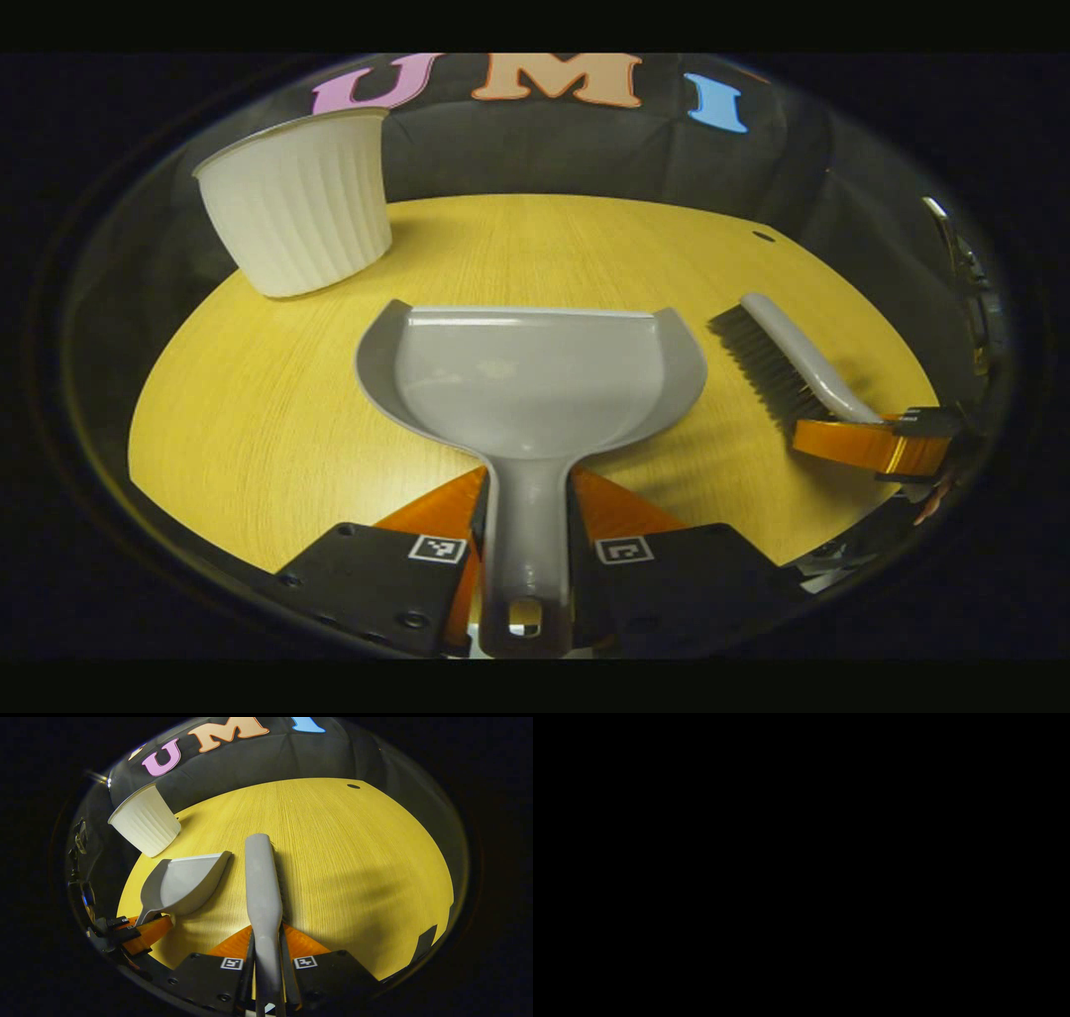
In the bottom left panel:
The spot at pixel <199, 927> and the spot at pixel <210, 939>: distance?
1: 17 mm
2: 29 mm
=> 2
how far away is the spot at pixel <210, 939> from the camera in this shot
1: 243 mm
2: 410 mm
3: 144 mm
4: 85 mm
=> 3
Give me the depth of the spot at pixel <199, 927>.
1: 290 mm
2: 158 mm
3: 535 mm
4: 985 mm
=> 2
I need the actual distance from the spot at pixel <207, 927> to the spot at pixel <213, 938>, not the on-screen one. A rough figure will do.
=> 19 mm.
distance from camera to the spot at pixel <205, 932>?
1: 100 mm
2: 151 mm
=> 2
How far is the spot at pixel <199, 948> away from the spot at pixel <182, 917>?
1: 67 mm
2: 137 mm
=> 1
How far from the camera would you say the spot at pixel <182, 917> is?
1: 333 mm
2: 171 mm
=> 2
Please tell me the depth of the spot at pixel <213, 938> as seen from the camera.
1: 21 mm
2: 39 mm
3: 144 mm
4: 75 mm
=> 3
